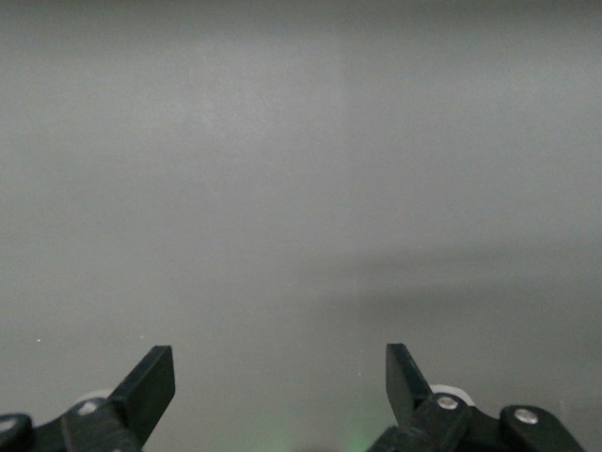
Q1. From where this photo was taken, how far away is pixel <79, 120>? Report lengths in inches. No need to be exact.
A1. 23

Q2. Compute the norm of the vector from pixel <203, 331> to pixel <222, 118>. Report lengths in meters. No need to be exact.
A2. 0.36

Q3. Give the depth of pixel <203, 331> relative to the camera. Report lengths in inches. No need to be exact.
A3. 25

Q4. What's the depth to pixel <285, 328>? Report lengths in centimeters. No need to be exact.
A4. 63

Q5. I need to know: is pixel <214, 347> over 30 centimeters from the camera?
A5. yes

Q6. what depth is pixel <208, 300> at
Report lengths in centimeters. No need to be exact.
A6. 63

